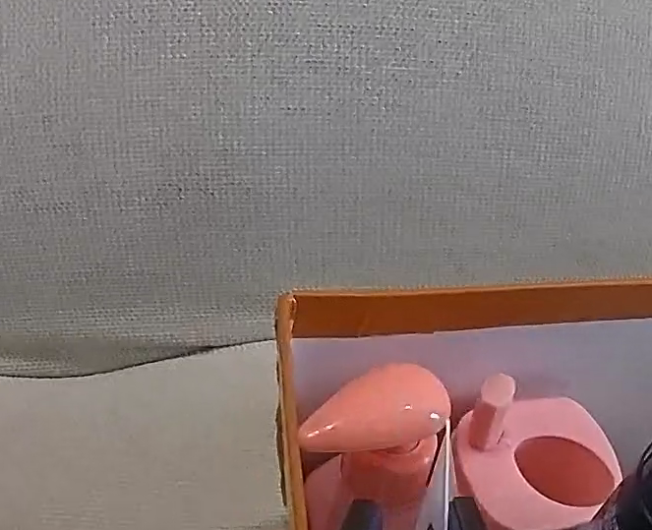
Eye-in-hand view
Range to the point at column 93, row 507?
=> That's 260 mm.
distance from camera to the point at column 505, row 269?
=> The depth is 330 mm.
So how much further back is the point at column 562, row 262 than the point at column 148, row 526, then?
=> Just about 70 mm.
